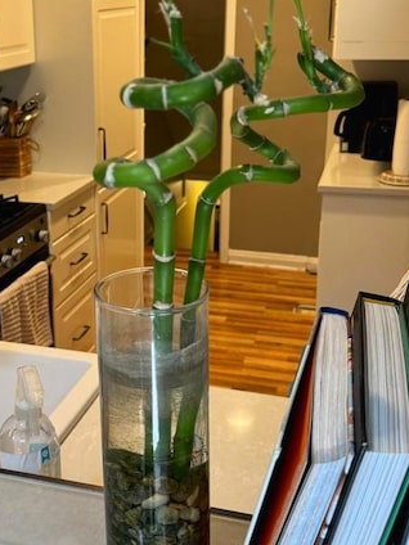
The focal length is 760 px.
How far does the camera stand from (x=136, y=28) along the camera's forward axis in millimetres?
3554

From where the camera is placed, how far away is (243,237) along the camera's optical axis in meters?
4.83

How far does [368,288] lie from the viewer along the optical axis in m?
3.10

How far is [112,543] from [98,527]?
15 centimetres

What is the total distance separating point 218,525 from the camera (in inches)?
30.3

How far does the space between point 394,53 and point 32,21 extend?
1428 mm

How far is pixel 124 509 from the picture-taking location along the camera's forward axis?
59 cm

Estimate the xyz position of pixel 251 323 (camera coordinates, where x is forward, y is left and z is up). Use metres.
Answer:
(4.06, -0.24, -0.26)

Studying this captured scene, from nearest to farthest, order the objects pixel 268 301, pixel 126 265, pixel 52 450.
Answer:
pixel 52 450, pixel 126 265, pixel 268 301

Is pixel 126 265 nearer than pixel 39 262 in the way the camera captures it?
No

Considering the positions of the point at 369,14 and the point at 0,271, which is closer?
the point at 0,271

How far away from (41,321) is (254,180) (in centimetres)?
231

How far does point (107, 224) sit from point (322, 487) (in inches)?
116

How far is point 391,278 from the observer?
3023mm

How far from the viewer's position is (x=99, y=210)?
3283 millimetres

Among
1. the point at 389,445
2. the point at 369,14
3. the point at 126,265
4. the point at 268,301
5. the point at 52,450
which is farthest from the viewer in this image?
the point at 268,301

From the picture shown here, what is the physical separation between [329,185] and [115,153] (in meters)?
1.00

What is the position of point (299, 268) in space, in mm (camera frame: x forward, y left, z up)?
(4800, -577, 33)

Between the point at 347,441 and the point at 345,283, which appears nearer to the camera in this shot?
the point at 347,441

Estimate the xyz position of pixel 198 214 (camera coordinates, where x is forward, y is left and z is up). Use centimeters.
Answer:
(54, 0, 4)

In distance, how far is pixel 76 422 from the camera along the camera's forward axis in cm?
123

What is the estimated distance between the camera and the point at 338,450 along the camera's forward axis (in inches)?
18.8

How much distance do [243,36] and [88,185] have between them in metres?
1.87
